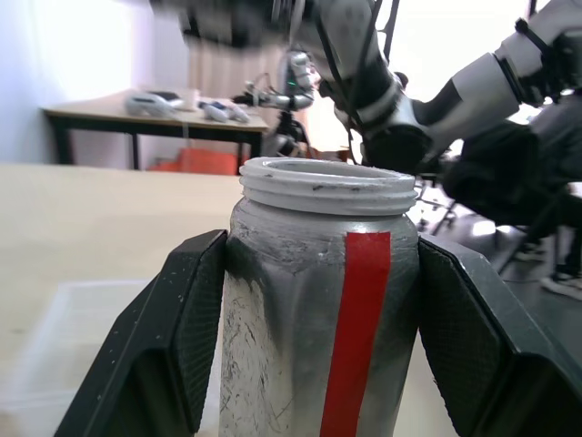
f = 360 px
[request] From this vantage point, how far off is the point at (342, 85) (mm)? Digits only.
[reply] 323
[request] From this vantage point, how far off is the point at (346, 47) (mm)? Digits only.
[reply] 295
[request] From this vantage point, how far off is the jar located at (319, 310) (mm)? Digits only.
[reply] 74
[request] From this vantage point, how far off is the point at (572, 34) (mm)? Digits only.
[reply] 293
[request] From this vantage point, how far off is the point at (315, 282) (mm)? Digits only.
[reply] 73
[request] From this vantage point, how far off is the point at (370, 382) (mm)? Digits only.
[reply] 83
